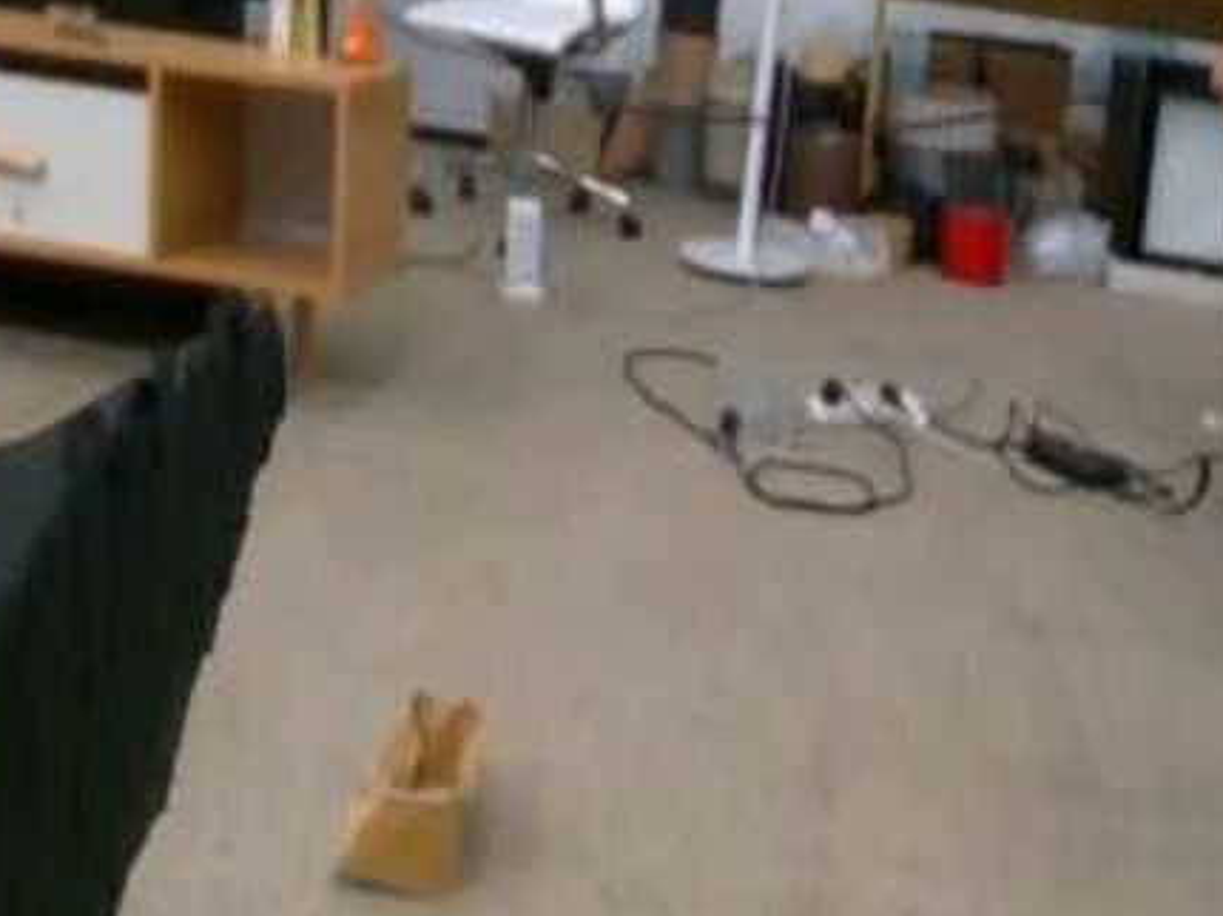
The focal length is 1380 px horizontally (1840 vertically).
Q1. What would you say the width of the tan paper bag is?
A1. 85 mm

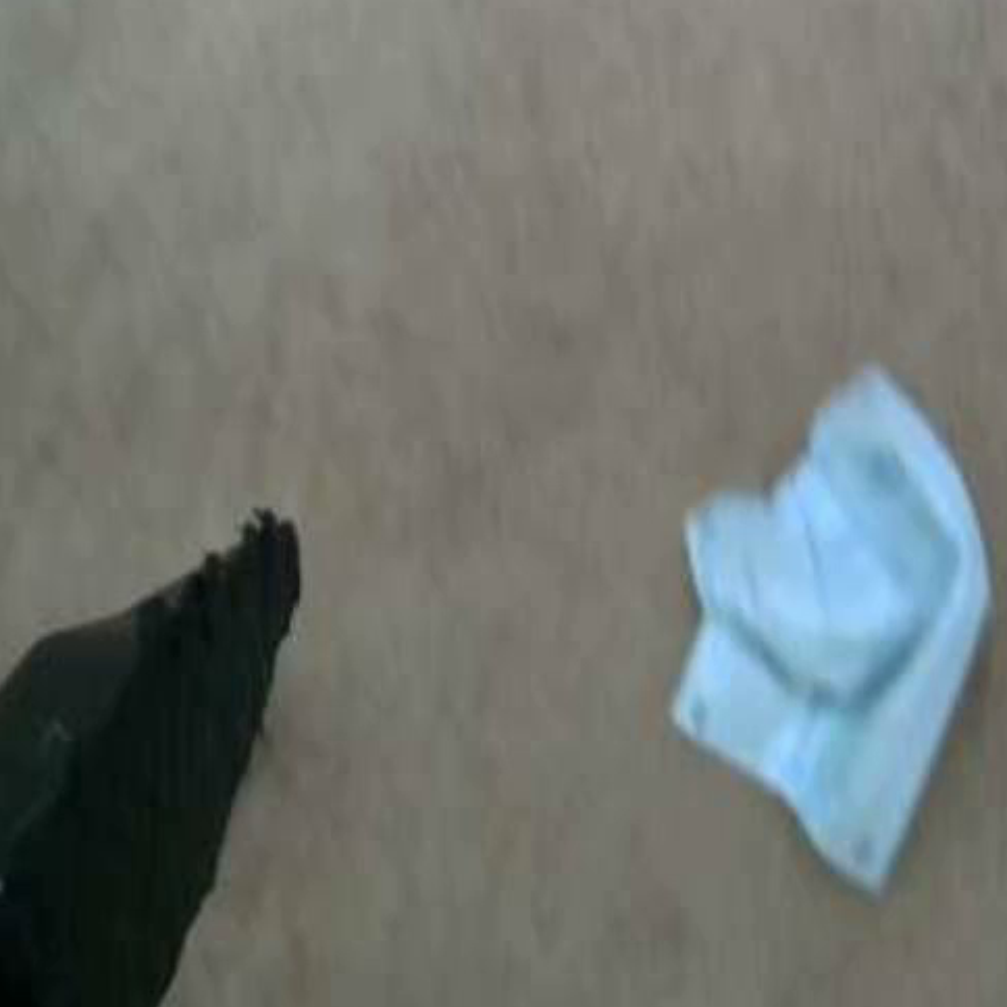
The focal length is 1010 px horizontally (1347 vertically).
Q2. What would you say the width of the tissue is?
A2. 103 mm

